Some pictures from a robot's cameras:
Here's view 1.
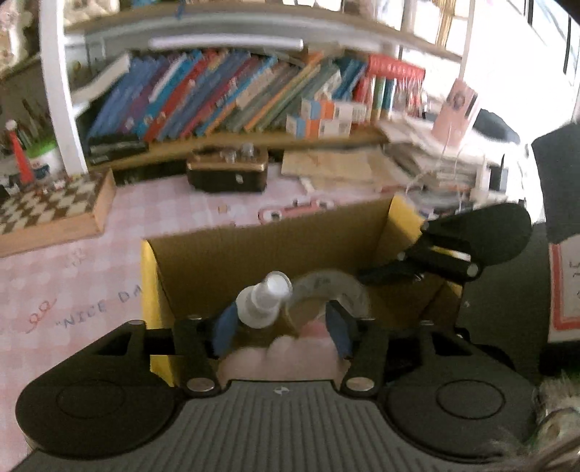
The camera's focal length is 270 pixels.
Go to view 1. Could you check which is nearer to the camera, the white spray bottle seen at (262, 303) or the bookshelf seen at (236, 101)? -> the white spray bottle
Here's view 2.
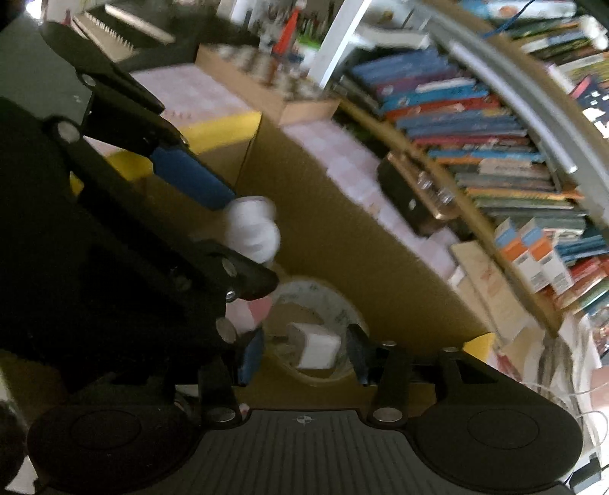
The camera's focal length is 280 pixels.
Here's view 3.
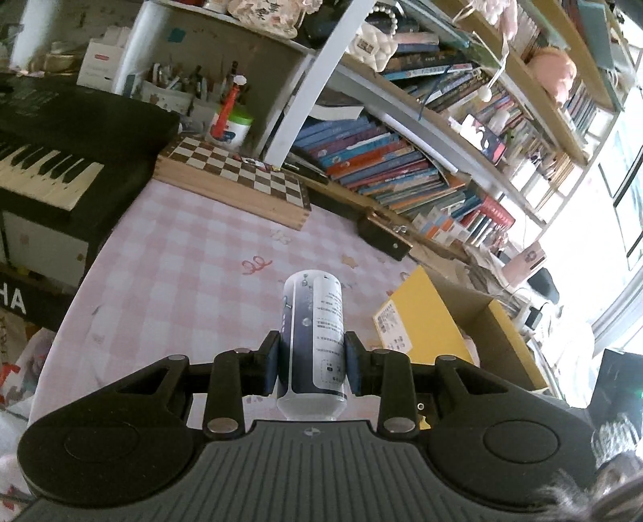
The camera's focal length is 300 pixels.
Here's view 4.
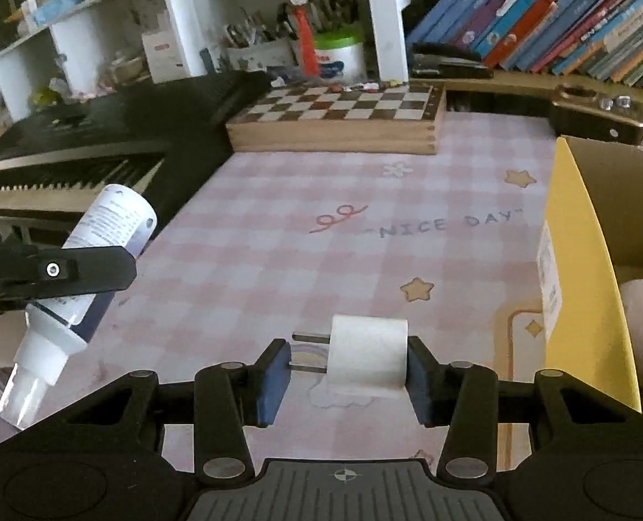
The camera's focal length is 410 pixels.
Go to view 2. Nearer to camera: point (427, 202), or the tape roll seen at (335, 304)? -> the tape roll seen at (335, 304)
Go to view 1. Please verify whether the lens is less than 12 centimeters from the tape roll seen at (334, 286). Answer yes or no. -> no
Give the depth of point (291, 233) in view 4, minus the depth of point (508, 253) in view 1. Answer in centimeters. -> 30.3 centimeters
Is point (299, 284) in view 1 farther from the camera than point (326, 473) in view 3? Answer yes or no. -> yes
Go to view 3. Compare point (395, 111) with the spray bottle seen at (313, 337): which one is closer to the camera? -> the spray bottle seen at (313, 337)
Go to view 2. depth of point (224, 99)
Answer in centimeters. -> around 39.8 centimeters
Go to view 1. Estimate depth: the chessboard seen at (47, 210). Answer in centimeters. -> around 30.9 centimeters
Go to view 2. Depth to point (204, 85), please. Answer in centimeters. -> around 40.4 centimeters
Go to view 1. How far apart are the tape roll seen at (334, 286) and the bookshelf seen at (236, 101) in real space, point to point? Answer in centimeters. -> around 43.5 centimeters
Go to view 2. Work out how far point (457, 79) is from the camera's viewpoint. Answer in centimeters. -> around 37.7 centimeters
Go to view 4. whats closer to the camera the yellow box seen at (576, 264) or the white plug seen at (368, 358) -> the white plug
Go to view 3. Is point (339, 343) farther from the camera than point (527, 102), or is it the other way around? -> point (527, 102)
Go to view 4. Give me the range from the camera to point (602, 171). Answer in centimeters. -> around 23.9 centimeters
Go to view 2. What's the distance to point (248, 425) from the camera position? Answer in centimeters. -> around 5.3 centimeters
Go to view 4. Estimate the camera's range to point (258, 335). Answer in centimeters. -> around 31.4 centimeters
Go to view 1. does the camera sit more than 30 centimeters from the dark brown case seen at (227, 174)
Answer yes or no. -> yes
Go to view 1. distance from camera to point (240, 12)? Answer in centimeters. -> around 36.4 centimeters
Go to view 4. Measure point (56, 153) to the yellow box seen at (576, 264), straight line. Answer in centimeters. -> around 84.8 centimeters
